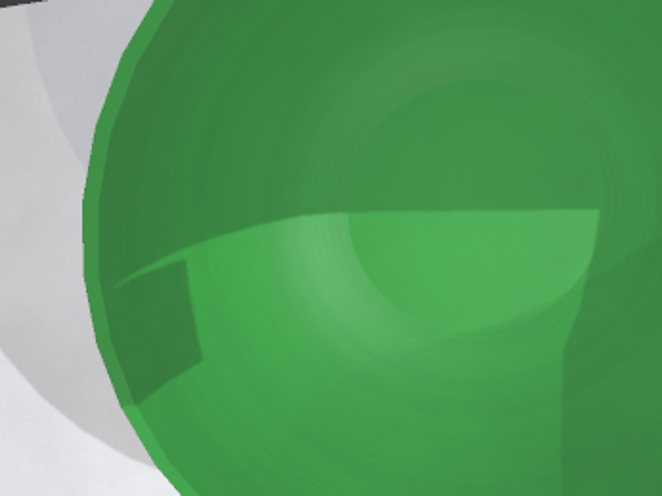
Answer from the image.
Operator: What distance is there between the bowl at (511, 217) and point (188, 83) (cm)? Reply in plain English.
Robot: The direct distance between the bowl at (511, 217) and point (188, 83) works out to 9.1 centimetres.
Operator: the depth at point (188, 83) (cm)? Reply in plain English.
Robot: Seen from the camera, point (188, 83) lies at a depth of 18.4 centimetres.
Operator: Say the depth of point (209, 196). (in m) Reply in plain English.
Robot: In camera coordinates, point (209, 196) has a depth of 0.205 metres.
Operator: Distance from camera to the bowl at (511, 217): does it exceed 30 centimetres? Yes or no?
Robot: No.
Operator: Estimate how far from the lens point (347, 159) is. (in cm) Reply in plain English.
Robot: In camera coordinates, point (347, 159) has a depth of 22.4 centimetres.
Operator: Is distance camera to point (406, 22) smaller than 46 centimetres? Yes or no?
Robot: Yes.
